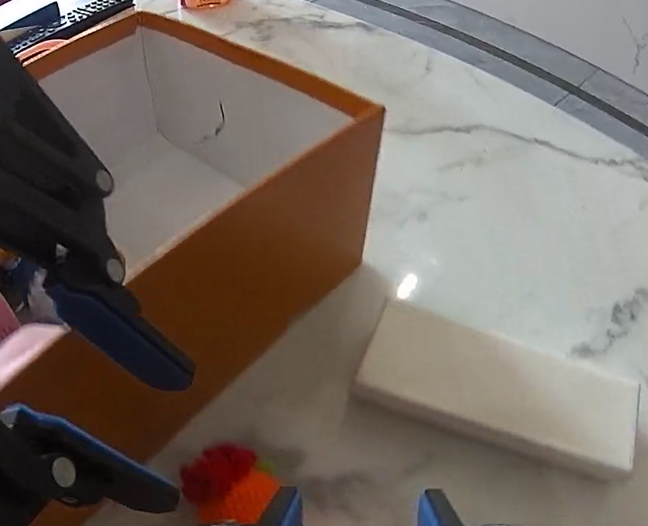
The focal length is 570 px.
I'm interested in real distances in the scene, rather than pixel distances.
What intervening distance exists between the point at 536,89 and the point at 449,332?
4.119 feet

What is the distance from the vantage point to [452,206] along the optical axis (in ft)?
1.427

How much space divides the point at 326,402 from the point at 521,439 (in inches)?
4.33

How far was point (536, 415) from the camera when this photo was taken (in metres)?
0.283

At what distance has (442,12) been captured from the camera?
5.452ft

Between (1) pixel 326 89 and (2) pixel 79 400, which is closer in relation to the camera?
(2) pixel 79 400

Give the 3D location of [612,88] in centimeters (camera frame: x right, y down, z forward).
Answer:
(78.6, -52.0, 143.7)

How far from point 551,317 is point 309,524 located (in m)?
0.211

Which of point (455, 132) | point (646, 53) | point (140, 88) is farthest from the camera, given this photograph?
point (646, 53)

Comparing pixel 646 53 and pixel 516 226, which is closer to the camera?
pixel 516 226

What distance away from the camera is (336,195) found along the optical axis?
31.1cm

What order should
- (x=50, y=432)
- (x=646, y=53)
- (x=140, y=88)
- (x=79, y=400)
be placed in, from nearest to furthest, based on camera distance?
(x=50, y=432) < (x=79, y=400) < (x=140, y=88) < (x=646, y=53)

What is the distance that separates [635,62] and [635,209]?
1290 millimetres

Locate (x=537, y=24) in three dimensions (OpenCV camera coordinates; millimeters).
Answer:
(631, -761, 1603)

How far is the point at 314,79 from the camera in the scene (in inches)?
12.74

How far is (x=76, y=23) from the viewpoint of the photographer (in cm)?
58.5

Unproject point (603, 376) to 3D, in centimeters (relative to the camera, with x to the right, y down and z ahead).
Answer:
(16.0, 6.1, 30.1)

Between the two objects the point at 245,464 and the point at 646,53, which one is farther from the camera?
the point at 646,53

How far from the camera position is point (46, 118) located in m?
0.139

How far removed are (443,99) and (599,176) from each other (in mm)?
164

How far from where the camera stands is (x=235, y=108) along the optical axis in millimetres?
378

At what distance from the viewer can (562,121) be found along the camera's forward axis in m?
0.533

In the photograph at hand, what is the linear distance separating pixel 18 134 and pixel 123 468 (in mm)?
87
